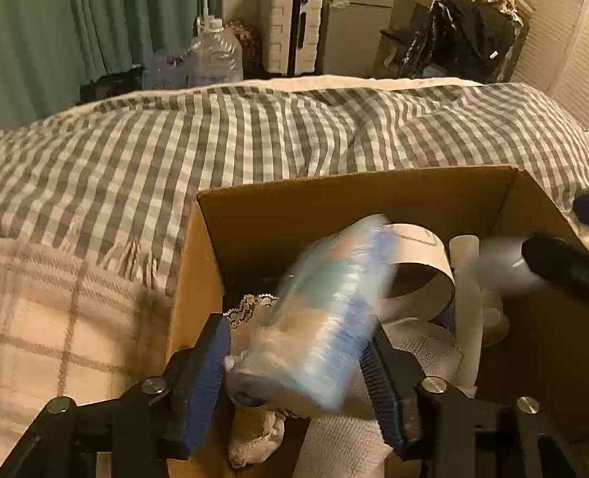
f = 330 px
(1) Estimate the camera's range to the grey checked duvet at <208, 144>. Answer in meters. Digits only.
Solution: 0.287
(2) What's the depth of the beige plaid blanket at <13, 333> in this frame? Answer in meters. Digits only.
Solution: 0.134
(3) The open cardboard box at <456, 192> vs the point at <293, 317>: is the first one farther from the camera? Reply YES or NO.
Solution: YES
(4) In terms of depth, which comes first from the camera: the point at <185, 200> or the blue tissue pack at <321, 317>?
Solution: blue tissue pack at <321, 317>
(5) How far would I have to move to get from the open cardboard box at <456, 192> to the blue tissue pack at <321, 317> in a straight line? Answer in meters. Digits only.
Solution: 0.145
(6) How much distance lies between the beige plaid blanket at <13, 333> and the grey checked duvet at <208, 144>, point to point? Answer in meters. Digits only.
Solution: 0.223
